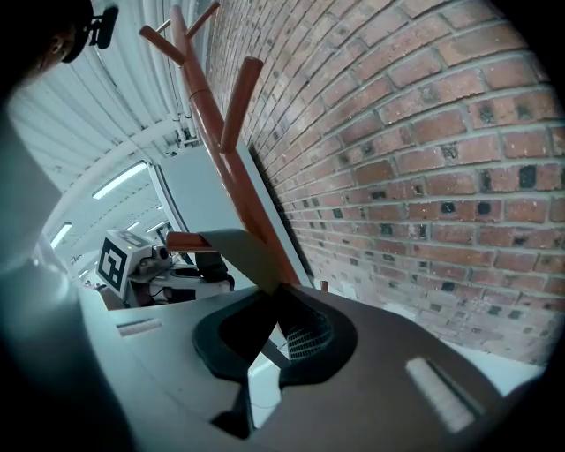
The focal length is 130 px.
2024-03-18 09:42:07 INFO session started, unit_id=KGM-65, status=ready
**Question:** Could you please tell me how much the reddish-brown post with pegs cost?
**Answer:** Sorry, the photo can't show that.

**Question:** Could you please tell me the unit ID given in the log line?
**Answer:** The unit ID in the log line is KGM-65.

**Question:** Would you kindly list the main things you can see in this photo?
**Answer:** I can see a brick wall, a reddish-brown post with pegs, black gripper fingers, a grey-green strip, a white cube with a black-and-white marker, and ceiling lights.

**Question:** Report the depth value at the spot at pixel (376,254). Give it in centimetres.
**Answer:** About 41.2 centimeters

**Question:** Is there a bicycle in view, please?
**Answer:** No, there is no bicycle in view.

**Question:** Find the depth of the low peg @ (177,241). Give it in centimetres.
**Answer:** About 10.6 centimeters

**Question:** Can you tell if the spot at pixel (376,301) is more than 20 centimeters away from the camera? (yes/no)
**Answer:** Yes

